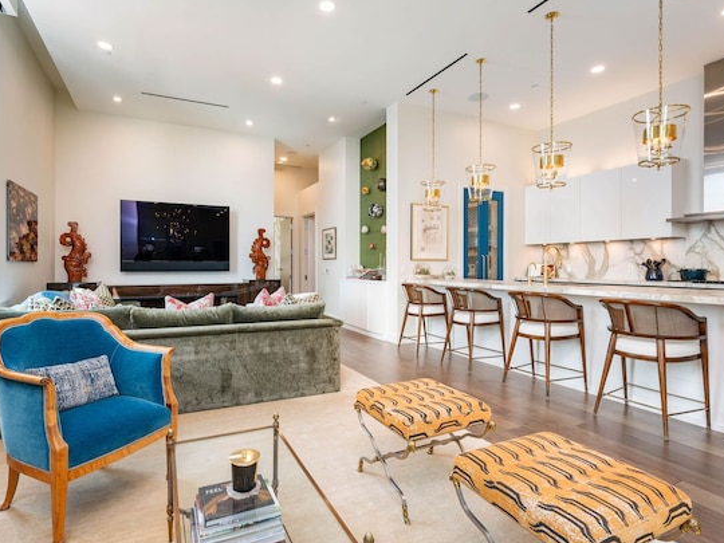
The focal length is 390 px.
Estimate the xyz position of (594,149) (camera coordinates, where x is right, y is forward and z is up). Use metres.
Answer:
(3.56, 6.22, 1.89)

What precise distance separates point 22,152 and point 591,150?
7707 mm

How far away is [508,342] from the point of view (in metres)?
4.43

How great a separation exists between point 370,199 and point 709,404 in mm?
5116

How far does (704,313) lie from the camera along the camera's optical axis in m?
2.89

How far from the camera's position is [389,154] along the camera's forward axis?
19.1ft

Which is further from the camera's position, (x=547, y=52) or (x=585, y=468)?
(x=547, y=52)

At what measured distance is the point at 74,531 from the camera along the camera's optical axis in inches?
63.8

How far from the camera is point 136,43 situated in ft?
12.8

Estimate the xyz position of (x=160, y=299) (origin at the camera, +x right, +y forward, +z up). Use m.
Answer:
(-3.29, 6.11, -0.45)

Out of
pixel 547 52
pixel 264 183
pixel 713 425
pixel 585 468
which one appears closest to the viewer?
pixel 585 468

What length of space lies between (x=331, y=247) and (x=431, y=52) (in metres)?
4.08

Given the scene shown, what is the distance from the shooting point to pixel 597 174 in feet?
19.3

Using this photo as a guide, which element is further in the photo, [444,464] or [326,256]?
[326,256]

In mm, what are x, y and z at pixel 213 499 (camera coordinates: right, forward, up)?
(-518, 1332, -790)

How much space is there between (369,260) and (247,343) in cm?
408

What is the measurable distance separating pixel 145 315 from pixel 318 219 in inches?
222

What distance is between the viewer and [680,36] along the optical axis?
13.6 feet

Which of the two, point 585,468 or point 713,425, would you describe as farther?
point 713,425

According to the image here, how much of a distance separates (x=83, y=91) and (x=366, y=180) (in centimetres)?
446

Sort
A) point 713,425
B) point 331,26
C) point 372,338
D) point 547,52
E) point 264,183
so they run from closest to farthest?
1. point 713,425
2. point 331,26
3. point 547,52
4. point 372,338
5. point 264,183

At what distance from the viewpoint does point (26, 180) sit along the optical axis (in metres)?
4.28

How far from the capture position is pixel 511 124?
21.8 feet
